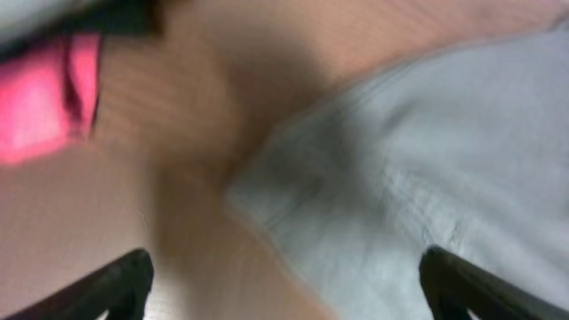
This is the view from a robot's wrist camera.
**Which one is closer to the lens, the point at <488, 13> or the point at <381, 297>, in this image?
A. the point at <488, 13> B. the point at <381, 297>**
B

**What is the distance between the camera and the point at <267, 68>?
A. 87.8 centimeters B. 10.0 centimeters C. 42.5 centimeters D. 20.6 centimeters**
D

**What's the camera depth reading for the point at <515, 29>?
A. 18.8 centimeters B. 44.2 centimeters C. 28.8 centimeters**
C

**From where the camera stands, is the point at <146, 26> or the point at <15, 163> closer?
A. the point at <15, 163> B. the point at <146, 26>**
A

**What's the camera's distance to the point at <76, 159>?
A. 9.4 centimeters B. 16.3 centimeters**
B

